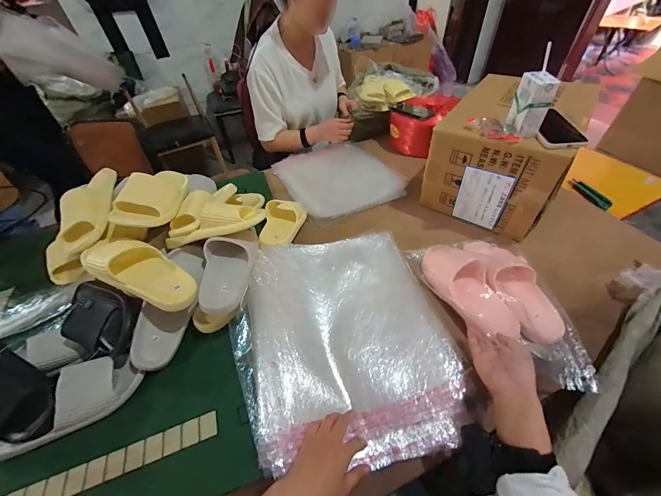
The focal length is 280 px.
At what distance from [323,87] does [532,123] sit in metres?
0.705

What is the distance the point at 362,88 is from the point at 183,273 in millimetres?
987

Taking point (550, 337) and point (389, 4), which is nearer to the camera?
point (550, 337)

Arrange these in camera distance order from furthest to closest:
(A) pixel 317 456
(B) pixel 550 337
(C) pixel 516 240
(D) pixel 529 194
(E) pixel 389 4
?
(E) pixel 389 4 > (C) pixel 516 240 > (D) pixel 529 194 > (B) pixel 550 337 > (A) pixel 317 456

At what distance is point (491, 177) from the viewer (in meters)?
0.638

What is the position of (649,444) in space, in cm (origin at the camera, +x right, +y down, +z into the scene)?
(60.9, 37.5, 53.1)

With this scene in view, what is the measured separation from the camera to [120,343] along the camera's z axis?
53.8 centimetres

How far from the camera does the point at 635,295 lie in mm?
559

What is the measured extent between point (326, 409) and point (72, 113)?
7.298 ft

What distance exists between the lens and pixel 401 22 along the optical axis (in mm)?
2058

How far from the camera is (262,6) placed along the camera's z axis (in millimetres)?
1711

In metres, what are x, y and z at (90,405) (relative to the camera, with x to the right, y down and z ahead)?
(-0.419, 0.274, 0.486)

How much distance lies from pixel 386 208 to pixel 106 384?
29.09 inches

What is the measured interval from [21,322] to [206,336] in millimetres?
453

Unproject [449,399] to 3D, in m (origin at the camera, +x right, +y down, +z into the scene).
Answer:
(0.194, 0.248, 0.455)

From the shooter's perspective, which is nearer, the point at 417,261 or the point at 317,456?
the point at 317,456

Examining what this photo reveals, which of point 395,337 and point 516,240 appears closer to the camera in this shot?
point 395,337

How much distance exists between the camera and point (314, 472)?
36.6cm

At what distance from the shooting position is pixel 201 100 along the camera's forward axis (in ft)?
6.637

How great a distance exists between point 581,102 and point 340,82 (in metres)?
0.807

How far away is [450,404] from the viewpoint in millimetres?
453

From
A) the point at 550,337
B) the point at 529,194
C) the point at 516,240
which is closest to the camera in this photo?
the point at 550,337

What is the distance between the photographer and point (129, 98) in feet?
5.429
